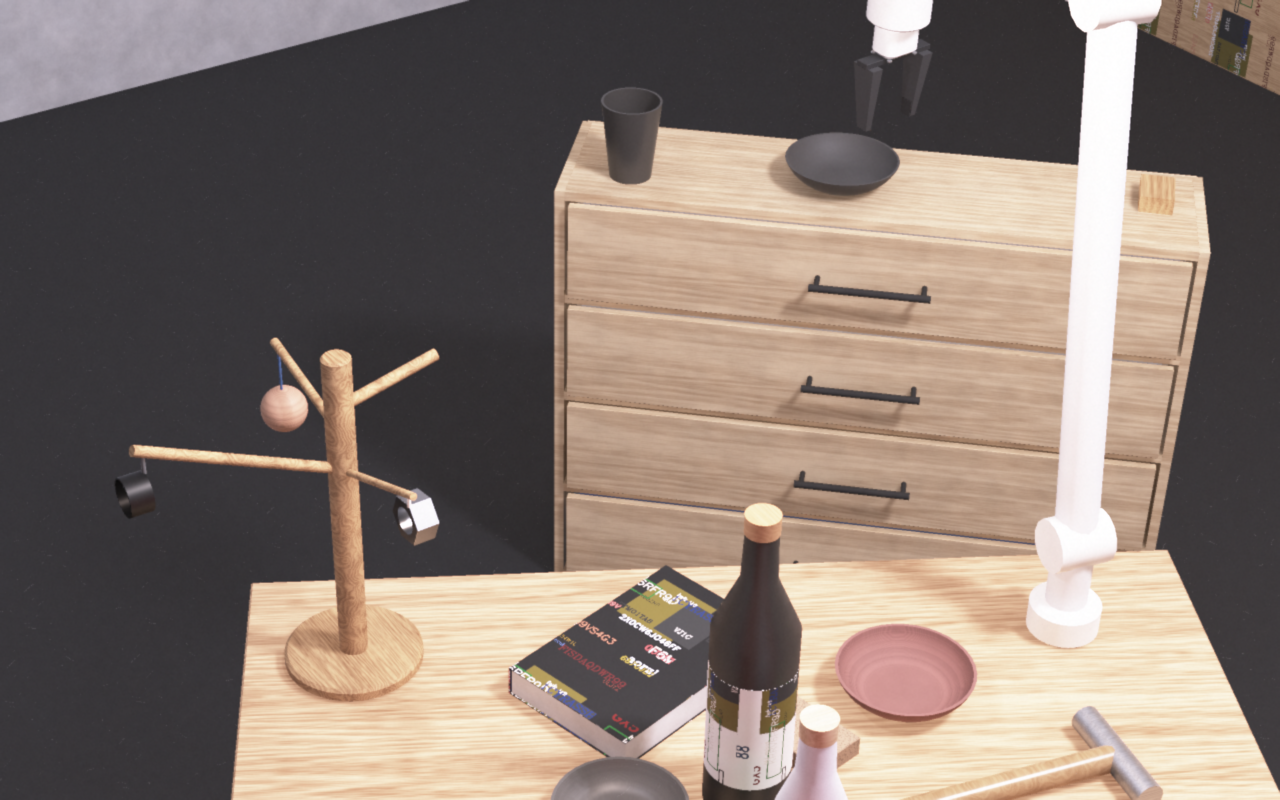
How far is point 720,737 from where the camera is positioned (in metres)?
1.873

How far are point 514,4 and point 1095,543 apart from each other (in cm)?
346.8

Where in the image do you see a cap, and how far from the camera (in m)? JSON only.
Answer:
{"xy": [135, 494], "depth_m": 1.832}

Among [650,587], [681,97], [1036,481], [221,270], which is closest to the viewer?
[650,587]

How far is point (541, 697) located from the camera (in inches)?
79.43

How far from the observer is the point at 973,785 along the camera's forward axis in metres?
1.923

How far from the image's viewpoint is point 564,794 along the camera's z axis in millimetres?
1917

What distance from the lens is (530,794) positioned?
1.939 meters

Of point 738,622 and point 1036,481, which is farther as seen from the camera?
point 1036,481

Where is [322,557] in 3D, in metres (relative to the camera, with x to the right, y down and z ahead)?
(-0.496, 0.246, 3.498)

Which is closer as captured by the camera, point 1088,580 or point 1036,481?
point 1088,580

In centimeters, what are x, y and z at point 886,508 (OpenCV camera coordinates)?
(36.2, 15.9, 328.7)

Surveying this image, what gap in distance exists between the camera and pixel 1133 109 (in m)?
4.887

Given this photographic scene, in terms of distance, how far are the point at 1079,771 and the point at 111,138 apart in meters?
3.217

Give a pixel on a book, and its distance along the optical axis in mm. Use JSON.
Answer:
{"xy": [626, 667], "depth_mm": 2035}

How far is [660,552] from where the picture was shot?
3.397m

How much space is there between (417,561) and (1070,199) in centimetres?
115.0

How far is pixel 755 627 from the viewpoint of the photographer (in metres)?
1.807

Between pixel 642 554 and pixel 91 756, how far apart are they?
2.823 feet
